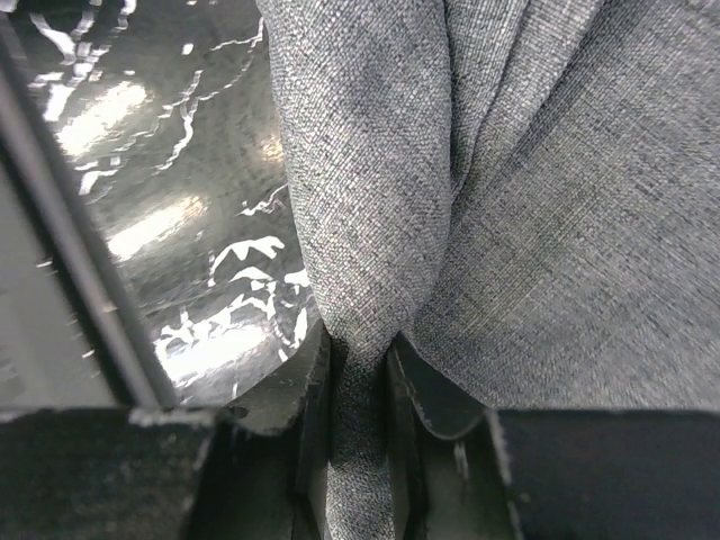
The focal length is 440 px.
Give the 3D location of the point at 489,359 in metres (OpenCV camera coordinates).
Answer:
(0.041, 0.027, 0.143)

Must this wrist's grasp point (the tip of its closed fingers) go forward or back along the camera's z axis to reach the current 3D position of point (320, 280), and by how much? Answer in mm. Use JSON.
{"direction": "back", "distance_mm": 31}

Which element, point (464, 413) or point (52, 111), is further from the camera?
point (52, 111)

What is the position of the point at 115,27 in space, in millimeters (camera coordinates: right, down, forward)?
(-97, -96, 169)

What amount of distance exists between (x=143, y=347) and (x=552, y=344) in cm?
17.7

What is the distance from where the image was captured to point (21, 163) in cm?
20.6

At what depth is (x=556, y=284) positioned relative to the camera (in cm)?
13.1

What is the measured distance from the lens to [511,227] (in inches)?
5.19

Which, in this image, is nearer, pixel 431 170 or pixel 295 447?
pixel 295 447

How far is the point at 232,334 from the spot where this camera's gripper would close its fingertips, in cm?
6.3

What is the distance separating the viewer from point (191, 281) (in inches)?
7.26

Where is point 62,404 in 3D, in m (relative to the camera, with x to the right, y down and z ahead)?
(-0.161, 0.069, 0.232)

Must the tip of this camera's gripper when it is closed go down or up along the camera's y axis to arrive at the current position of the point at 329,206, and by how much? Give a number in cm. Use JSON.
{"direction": "up", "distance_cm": 3.7}

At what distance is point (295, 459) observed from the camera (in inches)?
2.65

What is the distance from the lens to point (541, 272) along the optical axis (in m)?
0.132

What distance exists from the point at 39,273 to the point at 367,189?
0.642 ft

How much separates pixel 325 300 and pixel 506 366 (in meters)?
0.065

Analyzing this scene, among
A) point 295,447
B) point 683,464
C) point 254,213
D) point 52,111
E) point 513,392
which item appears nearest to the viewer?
point 683,464

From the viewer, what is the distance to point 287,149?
11.8cm

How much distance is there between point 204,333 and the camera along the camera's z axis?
188 mm

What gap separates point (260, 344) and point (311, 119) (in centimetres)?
10.1

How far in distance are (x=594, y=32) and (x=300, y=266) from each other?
0.114m

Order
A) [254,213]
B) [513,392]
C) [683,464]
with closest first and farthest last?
[683,464]
[513,392]
[254,213]

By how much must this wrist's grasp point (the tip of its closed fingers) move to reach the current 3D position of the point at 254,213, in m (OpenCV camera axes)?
(-0.040, -0.043, 0.016)

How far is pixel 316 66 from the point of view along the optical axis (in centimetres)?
10.6

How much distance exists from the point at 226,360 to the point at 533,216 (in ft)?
0.441

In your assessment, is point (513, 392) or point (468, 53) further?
point (513, 392)
